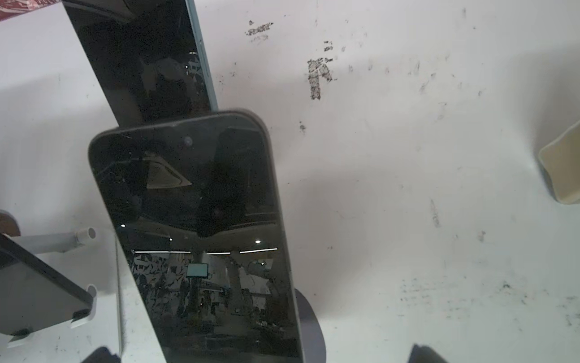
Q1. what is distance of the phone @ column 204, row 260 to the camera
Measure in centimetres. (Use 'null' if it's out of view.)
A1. 12.5

